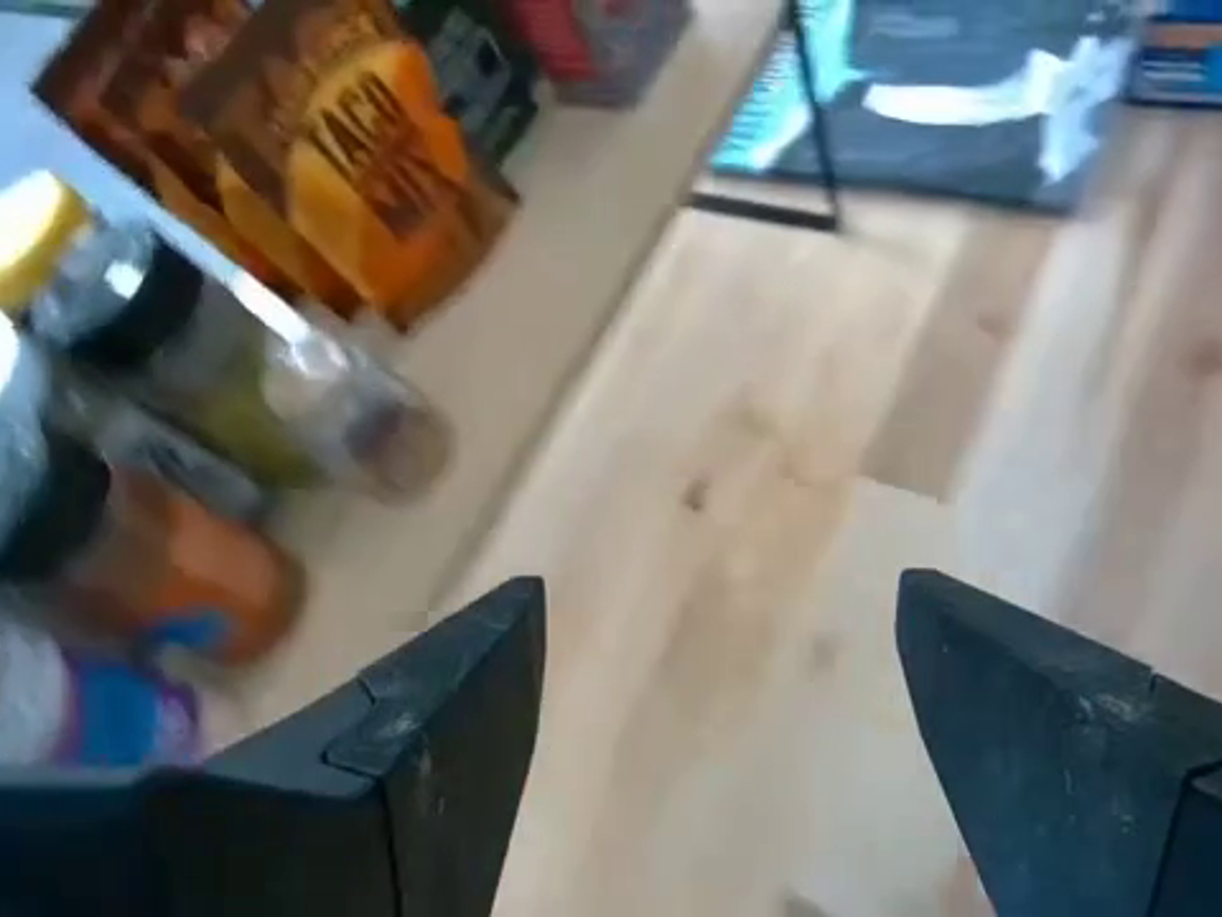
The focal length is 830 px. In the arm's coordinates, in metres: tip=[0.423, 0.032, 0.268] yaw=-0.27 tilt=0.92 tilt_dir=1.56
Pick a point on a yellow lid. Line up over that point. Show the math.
Yellow lid: pixel (6, 253)
Spot straight below the gripper: (880, 835)
Gap right in the picture ≈ -0.222 m
Gap up in the picture ≈ 0.146 m
Picture right, in the arm's axes = (cos(yaw), sin(yaw)) = (cos(-0.27), sin(-0.27)) = (0.964, -0.267)
Picture up, in the arm's axes = (-sin(yaw), cos(yaw)) = (0.267, 0.964)
Move = gap right × picture right + gap up × picture up = -0.222 × (0.964, -0.267) + 0.146 × (0.267, 0.964) = (-0.175, 0.200) m
Goal = tip + move = (0.423, 0.032) + (-0.175, 0.200) = (0.248, 0.232) m
Distance to move = √((-0.175)² + 0.200²) = 0.266 m
Lined up before the move (within 0.02 m)? 0.266 ≥ 0.02, so no
